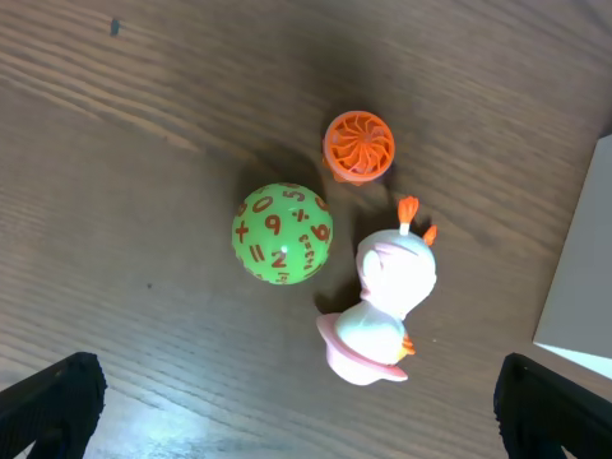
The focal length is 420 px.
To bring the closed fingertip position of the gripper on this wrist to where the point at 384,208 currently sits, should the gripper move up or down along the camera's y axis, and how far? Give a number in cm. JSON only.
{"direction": "up", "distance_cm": 5.0}

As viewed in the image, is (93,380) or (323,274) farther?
(323,274)

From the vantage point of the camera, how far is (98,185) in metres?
0.291

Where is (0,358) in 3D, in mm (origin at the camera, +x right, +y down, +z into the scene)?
(-204, 87, 267)

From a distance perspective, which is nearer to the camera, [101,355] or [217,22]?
[101,355]

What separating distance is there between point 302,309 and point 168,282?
98 millimetres

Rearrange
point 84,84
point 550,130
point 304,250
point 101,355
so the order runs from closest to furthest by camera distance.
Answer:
point 304,250, point 101,355, point 84,84, point 550,130

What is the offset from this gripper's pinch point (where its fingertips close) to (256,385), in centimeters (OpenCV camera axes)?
(-3.1, 7.7, 19.6)

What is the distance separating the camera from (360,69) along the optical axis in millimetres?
334

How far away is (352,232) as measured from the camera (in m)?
0.316

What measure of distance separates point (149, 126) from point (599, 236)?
339mm

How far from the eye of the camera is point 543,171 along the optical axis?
34.8 centimetres

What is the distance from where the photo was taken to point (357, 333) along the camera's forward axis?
26.2 cm

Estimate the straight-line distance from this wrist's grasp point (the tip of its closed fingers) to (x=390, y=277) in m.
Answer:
0.181

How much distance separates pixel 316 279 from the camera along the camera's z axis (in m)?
0.307

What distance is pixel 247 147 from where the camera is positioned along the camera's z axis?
0.311 metres

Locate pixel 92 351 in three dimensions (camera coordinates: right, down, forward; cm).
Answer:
(-14.6, 8.3, 27.7)

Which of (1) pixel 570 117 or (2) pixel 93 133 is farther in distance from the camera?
(1) pixel 570 117

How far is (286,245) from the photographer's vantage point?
0.241m

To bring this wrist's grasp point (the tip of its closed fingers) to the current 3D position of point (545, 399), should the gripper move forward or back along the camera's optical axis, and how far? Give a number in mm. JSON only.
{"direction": "back", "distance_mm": 20}

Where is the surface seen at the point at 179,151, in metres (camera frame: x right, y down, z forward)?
(-0.094, -0.058, 0.303)

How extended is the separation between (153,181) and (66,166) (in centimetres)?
6.2

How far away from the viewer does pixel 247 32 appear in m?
0.323

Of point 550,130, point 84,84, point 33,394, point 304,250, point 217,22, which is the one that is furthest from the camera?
point 550,130

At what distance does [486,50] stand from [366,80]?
0.111m

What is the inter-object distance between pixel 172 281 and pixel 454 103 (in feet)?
0.861

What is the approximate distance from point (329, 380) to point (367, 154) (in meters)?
0.165
